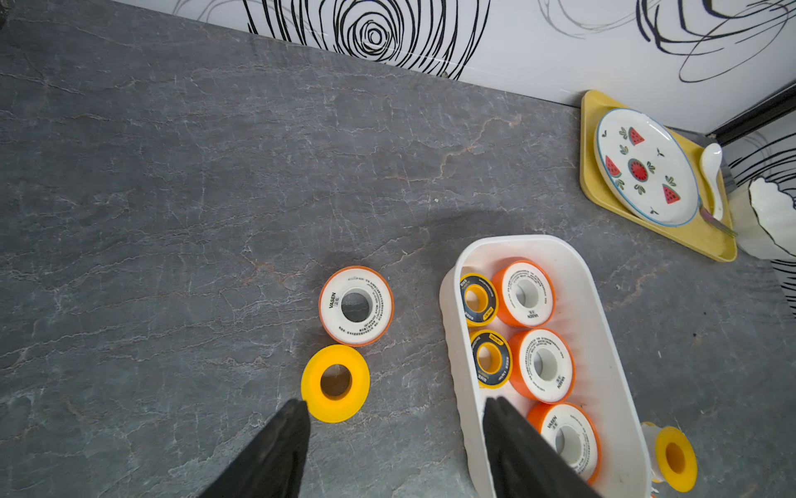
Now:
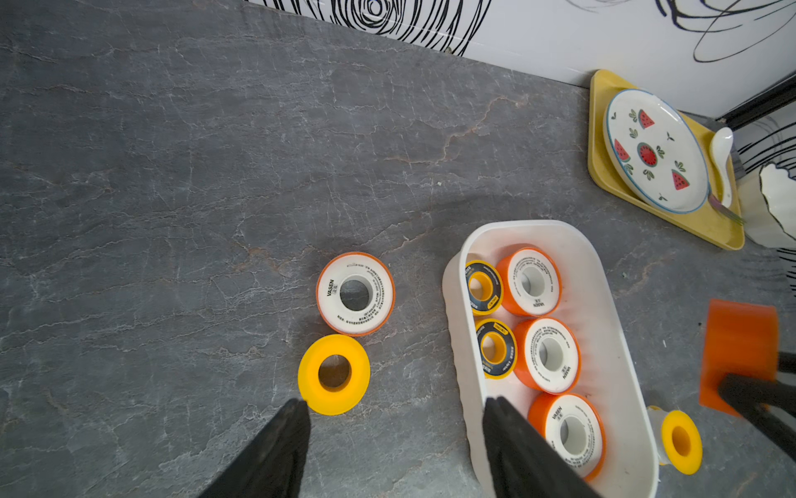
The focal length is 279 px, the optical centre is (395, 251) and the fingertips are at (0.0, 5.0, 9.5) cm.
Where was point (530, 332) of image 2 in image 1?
[525, 342]
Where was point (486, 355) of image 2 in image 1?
[482, 365]
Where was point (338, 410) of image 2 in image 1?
[339, 418]
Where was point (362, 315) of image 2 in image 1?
[362, 326]
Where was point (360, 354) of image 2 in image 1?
[360, 363]
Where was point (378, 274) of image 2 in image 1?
[378, 287]
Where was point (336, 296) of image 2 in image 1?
[337, 308]
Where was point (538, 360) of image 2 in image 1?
[533, 370]
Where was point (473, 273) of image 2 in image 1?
[469, 286]
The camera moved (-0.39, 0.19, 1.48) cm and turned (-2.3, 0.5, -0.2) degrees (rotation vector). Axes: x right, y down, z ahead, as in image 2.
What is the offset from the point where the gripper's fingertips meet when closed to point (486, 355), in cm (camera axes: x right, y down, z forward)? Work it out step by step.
Match in image 1: (482, 365)
Lens distortion: small
With the camera's turn undone = (482, 365) rotated by (2.3, -0.5, 0.2) degrees = (478, 352)
Parallax in x = 478 − 486 = -8 px, too small to triangulate
Estimated depth ≈ 28.3 cm
Right of the camera ≈ 9.3 cm
Down from the camera ≈ 9.8 cm
Offset = (right, down, depth) − fingertips = (9.3, 9.8, 28.3) − (0.0, 5.0, 9.5) = (9.3, 4.8, 18.8) cm
Is that point where the fingertips would close? no
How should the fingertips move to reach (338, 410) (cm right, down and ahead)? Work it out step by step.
Match in image 1: (339, 418)
Lens distortion: small
With the camera's turn undone = (339, 418) rotated by (2.3, -0.5, 0.2) degrees = (337, 403)
Parallax in y = 403 − 410 = -7 px, too small to triangulate
Estimated depth ≈ 22.1 cm
Right of the camera ≈ -4.5 cm
Down from the camera ≈ 11.8 cm
Offset = (right, down, depth) − fingertips = (-4.5, 11.8, 22.1) − (0.0, 5.0, 9.5) = (-4.5, 6.8, 12.6) cm
Is that point where the fingertips would close? no
